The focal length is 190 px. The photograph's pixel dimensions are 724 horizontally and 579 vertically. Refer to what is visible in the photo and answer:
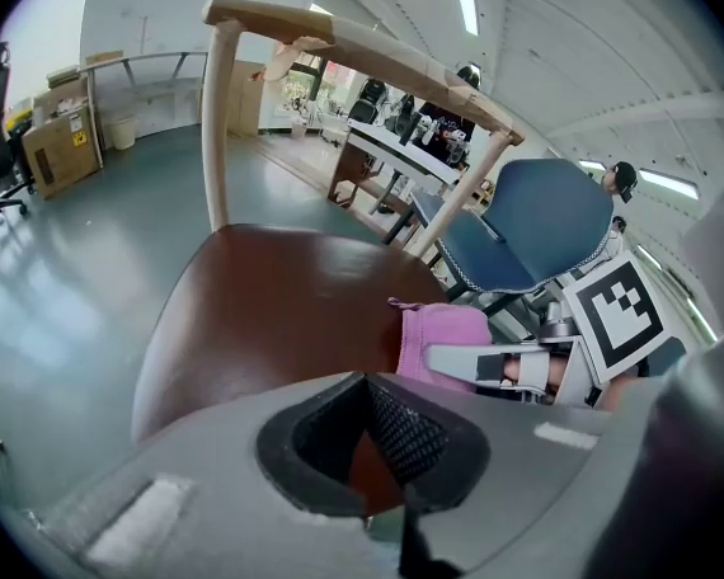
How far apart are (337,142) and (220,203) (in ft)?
11.65

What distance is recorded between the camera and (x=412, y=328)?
0.19 m

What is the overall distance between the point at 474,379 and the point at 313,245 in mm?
240

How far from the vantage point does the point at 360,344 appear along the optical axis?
0.20 metres

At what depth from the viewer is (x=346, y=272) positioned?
252mm

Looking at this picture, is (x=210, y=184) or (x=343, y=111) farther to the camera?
(x=343, y=111)

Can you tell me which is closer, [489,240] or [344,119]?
[489,240]

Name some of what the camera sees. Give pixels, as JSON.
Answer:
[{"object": "cloth", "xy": [441, 340]}]

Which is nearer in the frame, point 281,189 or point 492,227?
point 492,227

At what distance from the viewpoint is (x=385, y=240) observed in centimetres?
65.7

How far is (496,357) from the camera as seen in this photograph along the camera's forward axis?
0.387 feet

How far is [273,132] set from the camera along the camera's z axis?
2165 mm

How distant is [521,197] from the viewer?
517mm

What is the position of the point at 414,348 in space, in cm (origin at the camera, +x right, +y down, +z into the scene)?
(5.2, 5.9, 18.4)

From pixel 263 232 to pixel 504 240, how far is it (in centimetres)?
74.2

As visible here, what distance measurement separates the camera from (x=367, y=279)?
0.848 feet

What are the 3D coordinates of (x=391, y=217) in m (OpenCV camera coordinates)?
(0.287, -0.689, 1.763)

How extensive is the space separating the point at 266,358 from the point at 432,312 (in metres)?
0.17
